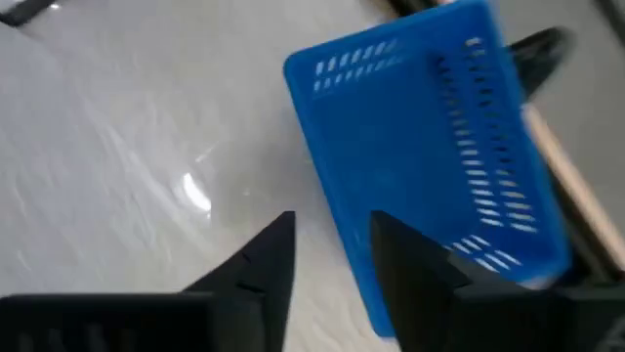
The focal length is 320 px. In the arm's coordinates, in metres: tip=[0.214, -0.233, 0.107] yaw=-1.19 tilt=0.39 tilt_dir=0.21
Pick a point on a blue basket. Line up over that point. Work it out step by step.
Blue basket: pixel (404, 88)
Spot straight below the gripper: (318, 210)
Gap right in the picture: about 0.055 m
Gap up in the picture: about 0.078 m
Picture right, in the arm's axes = (cos(yaw), sin(yaw)) = (cos(-1.19), sin(-1.19)) = (0.372, -0.928)
Picture up, in the arm's axes = (-sin(yaw), cos(yaw)) = (0.928, 0.372)
Move = gap right * picture right + gap up * picture up = 0.055 * (0.372, -0.928) + 0.078 * (0.928, 0.372) = (0.093, -0.022) m
Goal = tip + move = (0.214, -0.233) + (0.093, -0.022) = (0.307, -0.255) m
Length of the move = sqrt(0.093^2 + (-0.022)^2) = 0.096 m
Lined up before the move (within 0.02 m)? 0.096 >= 0.02, so no
